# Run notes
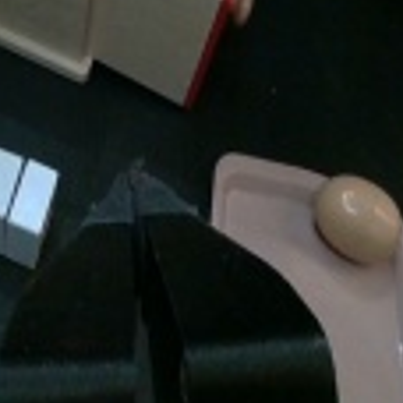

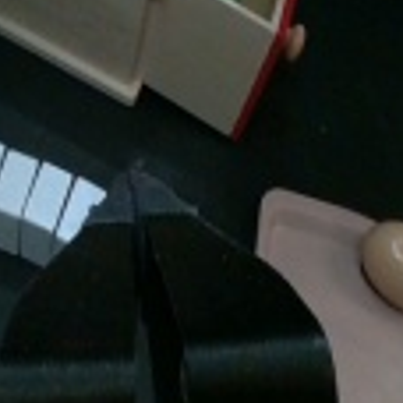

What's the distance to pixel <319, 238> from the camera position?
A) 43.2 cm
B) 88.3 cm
A)
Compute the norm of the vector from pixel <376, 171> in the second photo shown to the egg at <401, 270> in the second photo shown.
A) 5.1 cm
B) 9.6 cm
B)
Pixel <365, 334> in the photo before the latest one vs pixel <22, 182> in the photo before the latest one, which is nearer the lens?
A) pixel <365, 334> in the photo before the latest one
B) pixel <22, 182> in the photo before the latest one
B)
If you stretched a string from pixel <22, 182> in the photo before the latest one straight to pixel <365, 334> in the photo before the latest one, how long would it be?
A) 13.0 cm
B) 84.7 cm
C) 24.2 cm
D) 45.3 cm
C)
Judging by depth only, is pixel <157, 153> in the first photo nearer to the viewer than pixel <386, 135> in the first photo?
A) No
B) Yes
B)
